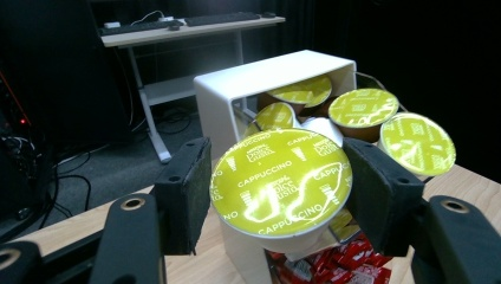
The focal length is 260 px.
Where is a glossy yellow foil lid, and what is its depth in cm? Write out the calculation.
Location: (280, 182)
Opposite edges: (212, 182), (351, 182)
Size in pixels = 351 - 212 = 139 px
Actual size ≈ 4.9 cm
Depth = focal length · actual size / size in pixels = 260 · 4.9 / 139 = 9.2 cm
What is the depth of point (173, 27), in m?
1.29
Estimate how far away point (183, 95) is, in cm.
170.6
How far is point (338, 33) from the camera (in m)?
1.58
